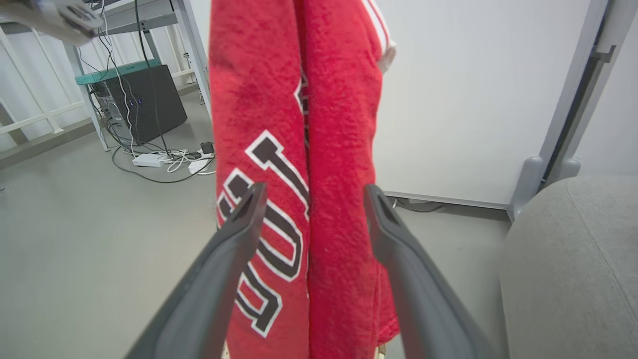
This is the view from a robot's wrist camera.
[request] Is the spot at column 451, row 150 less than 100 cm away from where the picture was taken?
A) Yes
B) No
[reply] A) Yes
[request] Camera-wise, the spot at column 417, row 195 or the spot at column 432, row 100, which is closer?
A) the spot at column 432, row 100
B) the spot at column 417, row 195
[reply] A) the spot at column 432, row 100
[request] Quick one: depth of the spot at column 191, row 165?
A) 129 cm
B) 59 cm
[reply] A) 129 cm
